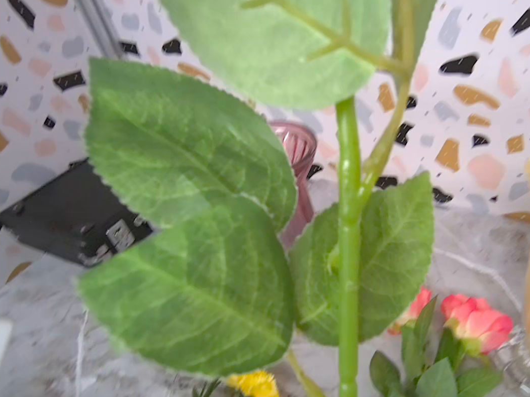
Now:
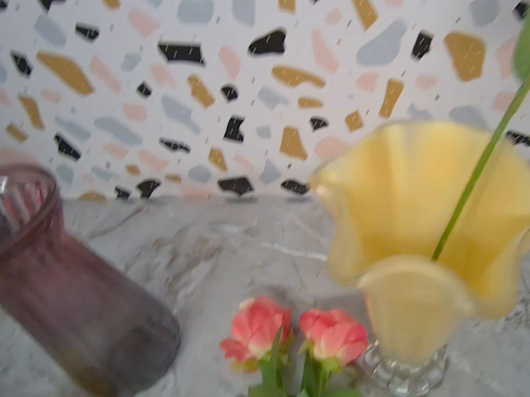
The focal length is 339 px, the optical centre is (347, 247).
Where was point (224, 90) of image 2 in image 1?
[406, 99]
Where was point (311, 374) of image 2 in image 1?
[451, 349]
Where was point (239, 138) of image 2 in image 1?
[403, 142]
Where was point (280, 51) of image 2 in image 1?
[467, 72]
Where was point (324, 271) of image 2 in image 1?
[461, 271]
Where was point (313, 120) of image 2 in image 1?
[476, 137]
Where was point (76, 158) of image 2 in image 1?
hidden
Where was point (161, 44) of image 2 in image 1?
hidden
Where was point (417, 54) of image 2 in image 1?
out of view
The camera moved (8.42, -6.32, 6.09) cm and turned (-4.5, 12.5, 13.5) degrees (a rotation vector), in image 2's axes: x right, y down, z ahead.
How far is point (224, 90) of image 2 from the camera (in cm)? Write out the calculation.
In image 1: (406, 99)
Lens distortion: small, but non-square pixels can throw off triangulation
Depth by eye ≈ 44.7 cm
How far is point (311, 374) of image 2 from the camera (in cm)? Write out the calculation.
In image 1: (451, 349)
Lens distortion: small, but non-square pixels can throw off triangulation
Depth by eye ≈ 34.0 cm
